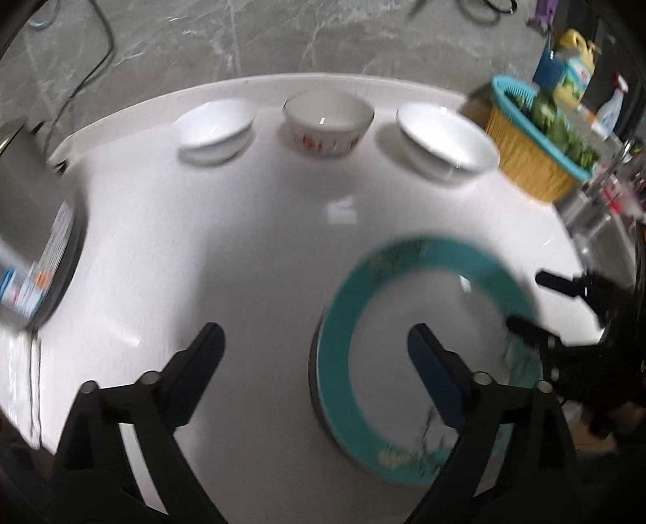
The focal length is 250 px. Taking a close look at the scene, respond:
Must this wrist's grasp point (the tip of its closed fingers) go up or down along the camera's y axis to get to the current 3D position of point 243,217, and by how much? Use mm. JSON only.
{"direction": "up", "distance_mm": 81}

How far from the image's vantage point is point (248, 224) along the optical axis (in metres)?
0.246

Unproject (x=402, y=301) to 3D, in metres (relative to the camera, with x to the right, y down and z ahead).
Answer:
(0.076, 0.036, 0.210)

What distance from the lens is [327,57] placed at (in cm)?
27.6

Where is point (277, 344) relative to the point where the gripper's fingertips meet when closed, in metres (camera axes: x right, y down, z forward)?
(-0.032, 0.034, 0.064)

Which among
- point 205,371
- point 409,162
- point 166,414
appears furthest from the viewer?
point 409,162

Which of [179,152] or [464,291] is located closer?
[464,291]

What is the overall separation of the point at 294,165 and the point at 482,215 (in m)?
0.249

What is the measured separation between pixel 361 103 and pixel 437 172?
0.467ft

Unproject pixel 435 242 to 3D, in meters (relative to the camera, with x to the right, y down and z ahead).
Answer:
(0.111, -0.017, 0.215)

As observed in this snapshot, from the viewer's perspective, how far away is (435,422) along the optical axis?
16.0cm

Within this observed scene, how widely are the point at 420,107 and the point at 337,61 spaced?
0.141 m

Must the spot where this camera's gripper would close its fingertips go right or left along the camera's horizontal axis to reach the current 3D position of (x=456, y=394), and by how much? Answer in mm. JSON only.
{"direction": "right", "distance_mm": 44}

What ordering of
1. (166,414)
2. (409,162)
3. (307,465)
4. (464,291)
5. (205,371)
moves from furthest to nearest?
1. (409,162)
2. (464,291)
3. (307,465)
4. (205,371)
5. (166,414)

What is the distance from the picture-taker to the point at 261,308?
208 millimetres

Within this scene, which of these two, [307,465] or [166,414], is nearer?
[166,414]

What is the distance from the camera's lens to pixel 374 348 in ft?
0.636

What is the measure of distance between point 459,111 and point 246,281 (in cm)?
45.9

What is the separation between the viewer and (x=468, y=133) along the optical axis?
0.959 ft

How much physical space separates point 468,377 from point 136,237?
32.4 centimetres

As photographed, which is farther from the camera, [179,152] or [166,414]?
[179,152]

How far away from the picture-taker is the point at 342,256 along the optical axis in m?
0.233

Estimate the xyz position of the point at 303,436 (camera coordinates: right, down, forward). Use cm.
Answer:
(-1.1, 13.9, 16.1)

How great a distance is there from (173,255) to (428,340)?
238 mm

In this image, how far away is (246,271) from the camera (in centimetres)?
22.3

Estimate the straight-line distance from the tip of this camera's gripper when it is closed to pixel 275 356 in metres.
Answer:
0.081

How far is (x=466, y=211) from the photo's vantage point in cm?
26.8
